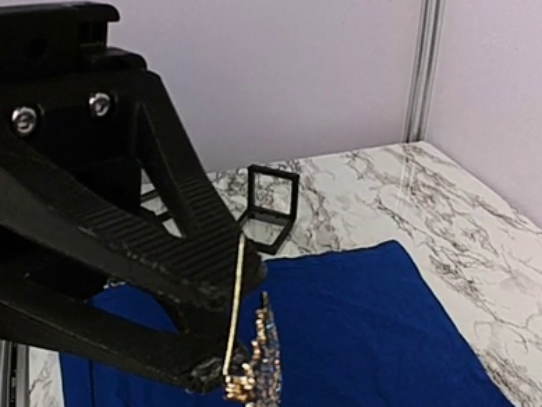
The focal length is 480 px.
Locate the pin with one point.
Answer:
(236,303)

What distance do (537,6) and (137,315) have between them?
670 millimetres

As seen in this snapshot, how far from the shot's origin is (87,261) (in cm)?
8.5

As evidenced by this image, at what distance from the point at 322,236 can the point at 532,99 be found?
379mm

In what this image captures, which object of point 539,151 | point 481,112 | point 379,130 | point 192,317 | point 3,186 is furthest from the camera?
point 379,130

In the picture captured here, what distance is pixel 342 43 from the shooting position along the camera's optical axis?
2.535 feet

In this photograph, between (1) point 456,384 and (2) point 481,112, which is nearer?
(1) point 456,384

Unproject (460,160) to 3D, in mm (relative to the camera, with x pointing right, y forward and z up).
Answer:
(341, 808, 78)

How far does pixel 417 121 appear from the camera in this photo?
895 millimetres

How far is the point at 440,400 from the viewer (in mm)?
397

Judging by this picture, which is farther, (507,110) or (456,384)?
(507,110)

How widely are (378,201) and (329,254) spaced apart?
0.517 ft

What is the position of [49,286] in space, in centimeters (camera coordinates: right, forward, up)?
(-6.0, 11.8, -2.2)

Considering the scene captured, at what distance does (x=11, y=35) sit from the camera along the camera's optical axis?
10.5 cm

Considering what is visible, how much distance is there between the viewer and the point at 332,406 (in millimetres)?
396

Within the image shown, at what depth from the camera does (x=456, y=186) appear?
29.27 inches

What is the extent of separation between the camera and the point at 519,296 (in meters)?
0.521

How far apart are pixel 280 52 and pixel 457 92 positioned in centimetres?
31.9
